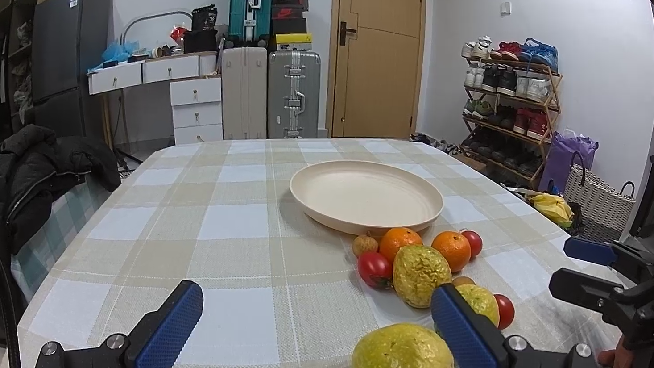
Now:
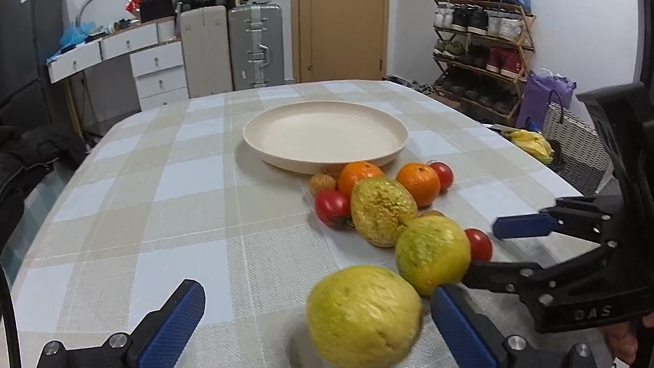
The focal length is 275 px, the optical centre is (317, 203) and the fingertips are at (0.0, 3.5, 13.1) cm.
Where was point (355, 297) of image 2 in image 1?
[399, 349]
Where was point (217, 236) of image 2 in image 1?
[263, 283]
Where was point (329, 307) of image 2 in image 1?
[376, 356]
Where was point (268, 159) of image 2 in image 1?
[312, 215]
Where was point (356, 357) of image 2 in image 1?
out of view
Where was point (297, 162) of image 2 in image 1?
[341, 221]
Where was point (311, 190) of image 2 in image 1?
[354, 250]
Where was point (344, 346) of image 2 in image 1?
out of view
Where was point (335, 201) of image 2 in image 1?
[378, 263]
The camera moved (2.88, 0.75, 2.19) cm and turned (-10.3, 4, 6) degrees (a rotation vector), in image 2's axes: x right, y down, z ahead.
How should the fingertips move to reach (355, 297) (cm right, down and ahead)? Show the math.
Match in image 1: (399, 349)
Lens distortion: too large to triangulate
Estimated depth ≈ 12.5 cm
Right of the camera ≈ 1.8 cm
Down from the camera ≈ 4.5 cm
Offset = (right, down, depth) − fingertips = (1.8, 4.5, 12.5) − (0.0, 3.5, 13.1) = (1.8, 1.0, -0.6) cm
If I closed now, would that point be between the fingertips? yes
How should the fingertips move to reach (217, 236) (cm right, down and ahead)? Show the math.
Match in image 1: (263, 283)
Lens distortion: too large to triangulate
Estimated depth ≈ 25.0 cm
Right of the camera ≈ -9.5 cm
Down from the camera ≈ 3.1 cm
Offset = (right, down, depth) − fingertips = (-9.5, 3.1, 25.0) − (0.0, 3.5, 13.1) = (-9.5, -0.4, 11.9) cm
If I closed now, would that point be between the fingertips? no
